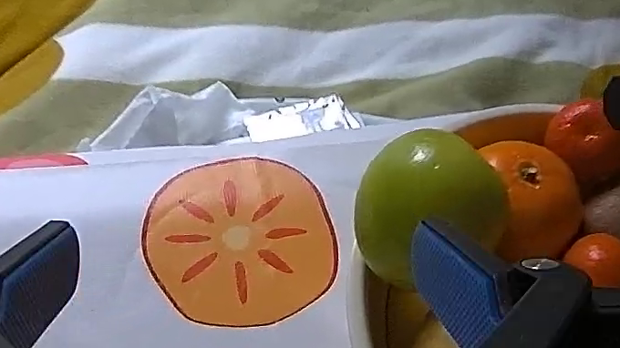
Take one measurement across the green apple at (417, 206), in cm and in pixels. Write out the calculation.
Actual span ≈ 5.3 cm
Endpoints: (355, 236), (493, 170)
Apparent span = √((493 - 355)² + (236 - 170)²) = 153 px
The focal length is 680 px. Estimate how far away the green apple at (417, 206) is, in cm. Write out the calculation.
Distance = focal length · actual span / apparent span = 680 · 5.3 / 153 = 23.6 cm
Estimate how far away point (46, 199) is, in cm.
29.4
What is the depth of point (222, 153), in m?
0.320
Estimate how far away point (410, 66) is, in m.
0.617
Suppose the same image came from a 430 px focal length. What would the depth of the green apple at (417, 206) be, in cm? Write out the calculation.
Distance = focal length · actual span / apparent span = 430 · 5.3 / 153 = 14.9 cm
